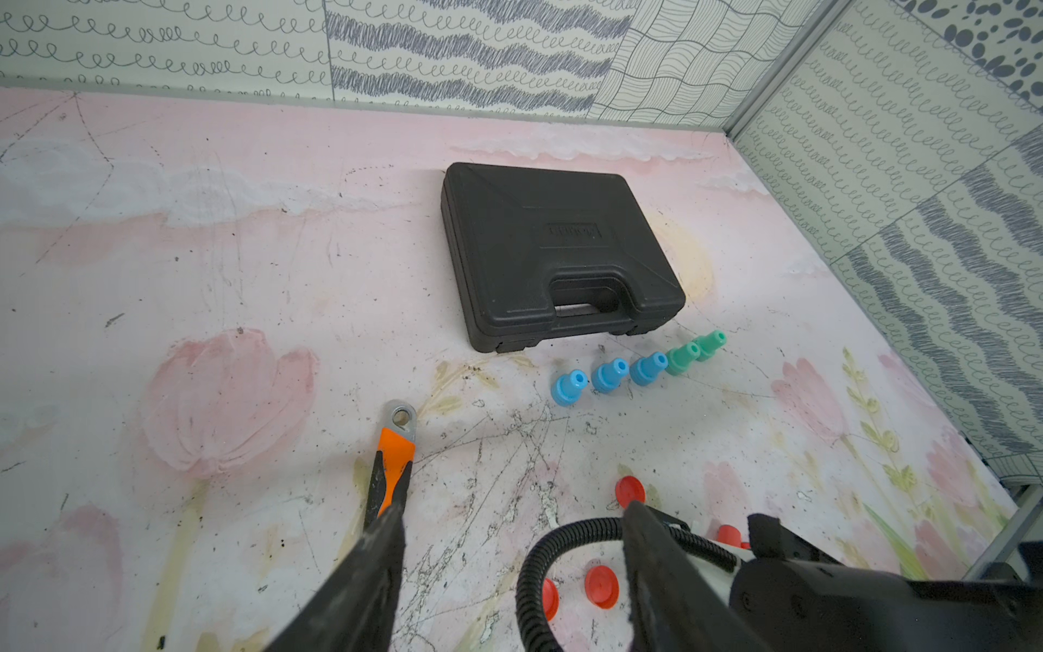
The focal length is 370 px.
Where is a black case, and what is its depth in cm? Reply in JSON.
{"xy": [552, 240], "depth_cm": 36.6}
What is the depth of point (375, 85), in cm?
48.7
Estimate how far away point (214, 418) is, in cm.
26.6
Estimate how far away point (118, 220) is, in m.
0.312
